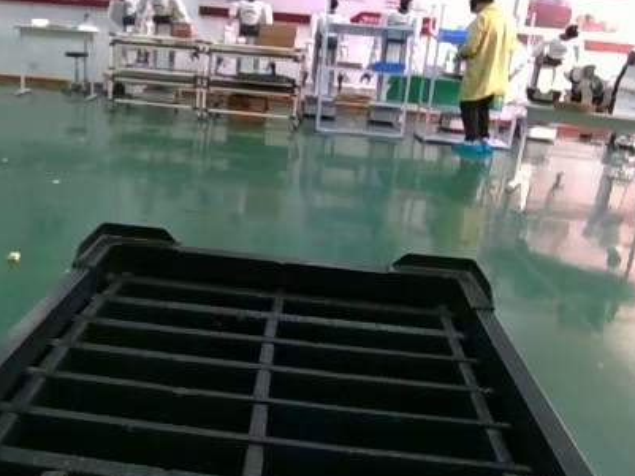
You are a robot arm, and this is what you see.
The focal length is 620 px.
Given 10 m, is pixel (596, 144) nearer the camera than that? -> yes
Which is the more faraway one, pixel (331, 152) or pixel (27, 201)? -> pixel (331, 152)
Identify whichever of pixel (520, 195) and pixel (333, 446) lies farther from the camera. -> pixel (520, 195)
Distance of pixel (412, 443) from the lens (metres)? -> 0.40 m
Now find how far pixel (493, 225) is from pixel (596, 144). Use metres. -> 3.28 m
